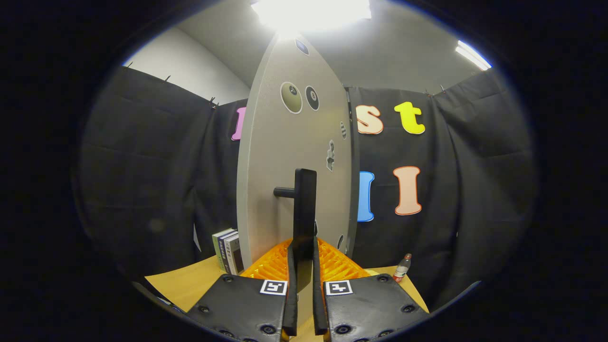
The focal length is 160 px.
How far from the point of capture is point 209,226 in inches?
29.29

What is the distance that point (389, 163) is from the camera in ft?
2.054

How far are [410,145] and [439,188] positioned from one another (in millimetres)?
288

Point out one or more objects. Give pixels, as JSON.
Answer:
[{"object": "grey cabinet door", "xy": [284, 156]}, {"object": "little bottle", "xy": [401, 268]}, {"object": "worktop", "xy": [190, 282]}]

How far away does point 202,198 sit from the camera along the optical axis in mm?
773

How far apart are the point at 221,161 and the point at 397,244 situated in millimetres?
1059

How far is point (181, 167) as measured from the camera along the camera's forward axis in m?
0.694

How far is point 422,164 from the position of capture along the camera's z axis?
60.2cm

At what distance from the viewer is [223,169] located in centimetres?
79.1

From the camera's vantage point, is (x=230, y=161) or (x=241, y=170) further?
(x=230, y=161)

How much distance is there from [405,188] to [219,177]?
96.7 cm

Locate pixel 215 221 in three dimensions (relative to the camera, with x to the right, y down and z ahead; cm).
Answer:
(-52.8, 28.9, 75.2)

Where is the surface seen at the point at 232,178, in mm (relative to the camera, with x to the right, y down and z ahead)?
(-405, 7, 777)

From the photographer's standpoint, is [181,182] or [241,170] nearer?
[241,170]

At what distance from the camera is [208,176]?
31.07 inches

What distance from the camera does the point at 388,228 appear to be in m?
0.604

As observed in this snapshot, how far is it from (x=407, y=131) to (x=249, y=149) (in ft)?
2.518
